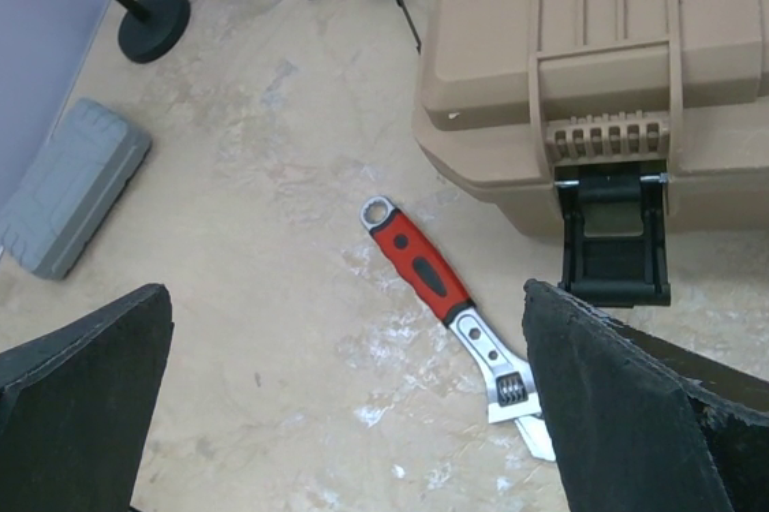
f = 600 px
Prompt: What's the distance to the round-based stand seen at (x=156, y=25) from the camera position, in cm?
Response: approx. 74.5 cm

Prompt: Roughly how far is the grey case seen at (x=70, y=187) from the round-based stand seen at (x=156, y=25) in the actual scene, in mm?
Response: approx. 237 mm

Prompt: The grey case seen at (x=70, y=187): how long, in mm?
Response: approx. 198 mm

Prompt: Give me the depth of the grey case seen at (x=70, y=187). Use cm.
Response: approx. 65.9 cm

